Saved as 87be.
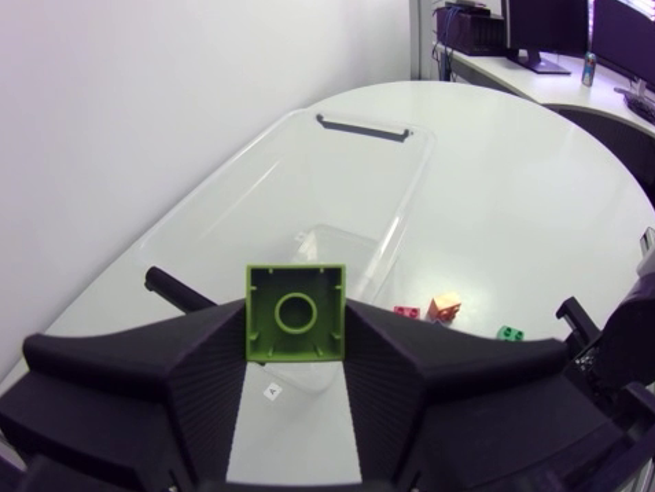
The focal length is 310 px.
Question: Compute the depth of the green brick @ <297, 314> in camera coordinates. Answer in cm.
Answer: 10.2 cm

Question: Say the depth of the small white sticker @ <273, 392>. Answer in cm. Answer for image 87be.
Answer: 31.4 cm

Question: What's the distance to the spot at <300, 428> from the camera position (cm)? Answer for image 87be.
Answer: 28.6 cm

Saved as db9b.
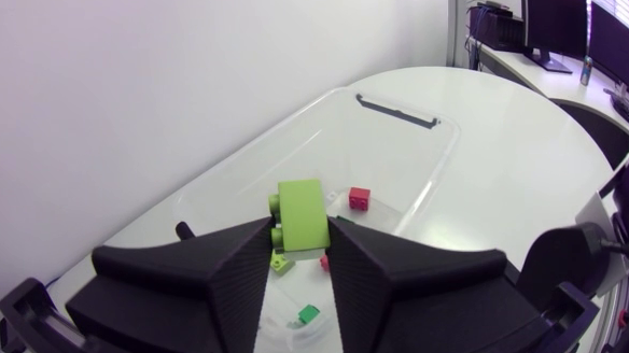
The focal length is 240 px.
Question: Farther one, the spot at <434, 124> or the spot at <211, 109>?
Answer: the spot at <211, 109>

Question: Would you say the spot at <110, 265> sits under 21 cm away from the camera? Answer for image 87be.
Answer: no

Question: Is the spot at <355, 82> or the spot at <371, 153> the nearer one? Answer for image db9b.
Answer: the spot at <371, 153>

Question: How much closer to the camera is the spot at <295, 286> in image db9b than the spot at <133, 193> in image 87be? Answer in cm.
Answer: 14.7 cm

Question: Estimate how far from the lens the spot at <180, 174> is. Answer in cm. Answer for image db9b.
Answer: 49.1 cm

